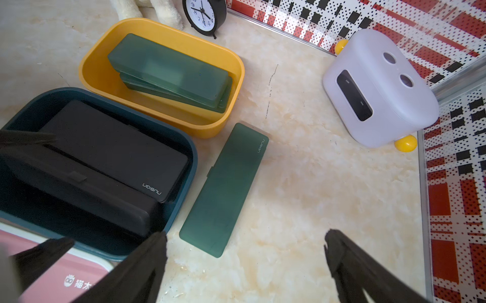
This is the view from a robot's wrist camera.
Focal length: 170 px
side-to-side offset of the loose green case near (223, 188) from fingertips
Left 3.6 cm

Is 40 cm more than the distance from the fingertips to the yellow tub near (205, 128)?
Yes

Suppose you drive the end effector forward by 30 cm. Would you still come up short of the loose green case?
No

